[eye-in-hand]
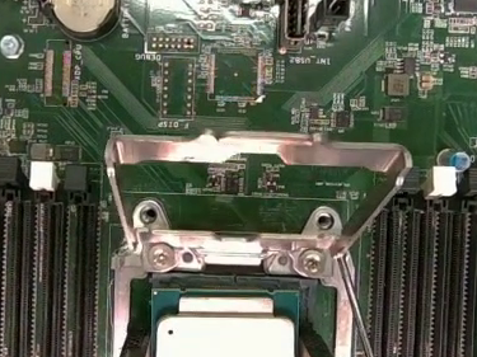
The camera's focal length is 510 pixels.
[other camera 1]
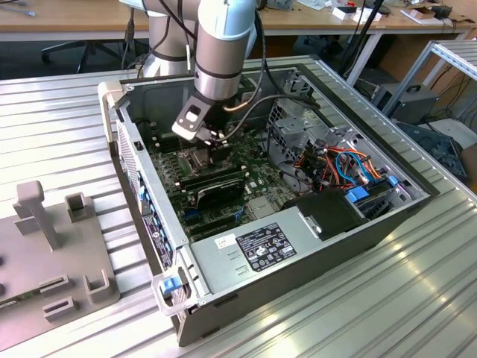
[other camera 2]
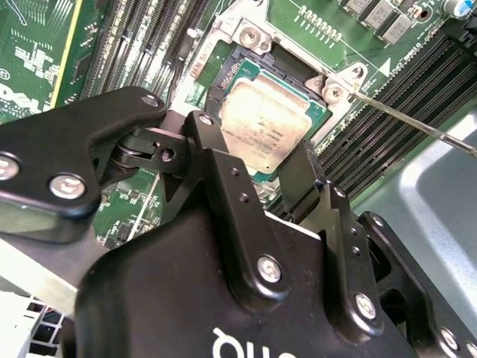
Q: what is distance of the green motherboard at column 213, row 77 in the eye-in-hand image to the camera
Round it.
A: 16cm.
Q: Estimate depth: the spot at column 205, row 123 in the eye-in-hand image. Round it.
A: 16cm.
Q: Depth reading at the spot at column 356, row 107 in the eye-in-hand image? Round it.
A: 16cm.
